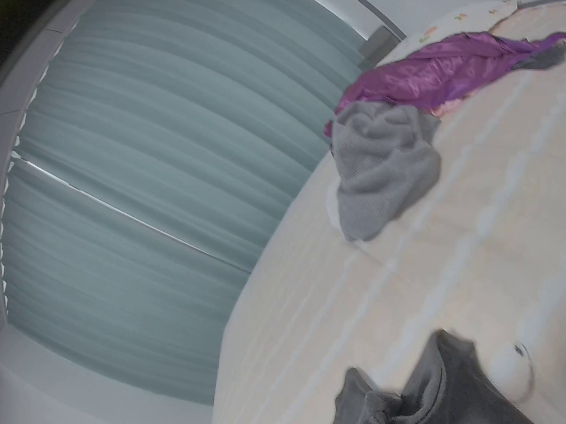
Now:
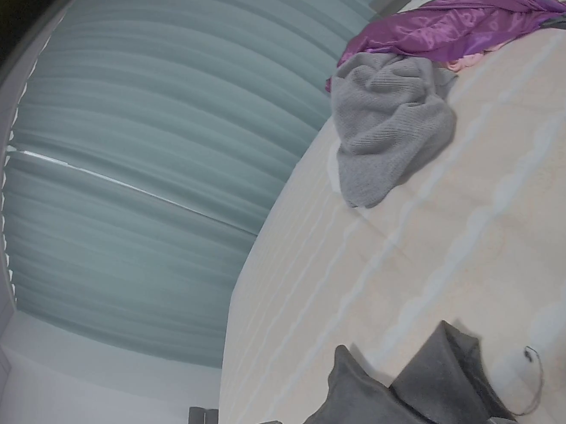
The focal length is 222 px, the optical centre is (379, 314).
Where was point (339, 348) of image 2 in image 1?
[349, 369]
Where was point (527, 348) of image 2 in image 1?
[517, 345]
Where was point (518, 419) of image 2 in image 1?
[518, 406]
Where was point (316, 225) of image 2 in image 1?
[314, 258]
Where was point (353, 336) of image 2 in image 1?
[358, 357]
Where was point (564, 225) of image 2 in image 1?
[536, 242]
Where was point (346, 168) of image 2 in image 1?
[345, 206]
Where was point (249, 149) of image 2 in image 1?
[245, 187]
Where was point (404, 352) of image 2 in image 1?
[409, 364]
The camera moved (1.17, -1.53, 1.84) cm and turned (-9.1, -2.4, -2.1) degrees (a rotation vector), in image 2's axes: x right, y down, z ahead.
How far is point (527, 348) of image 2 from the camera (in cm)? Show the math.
In image 1: (517, 345)
Lens distortion: too large to triangulate
Estimated depth ≈ 10.3 cm
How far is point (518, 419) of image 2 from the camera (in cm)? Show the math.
In image 1: (518, 406)
Lens distortion: too large to triangulate
Estimated depth ≈ 9.7 cm
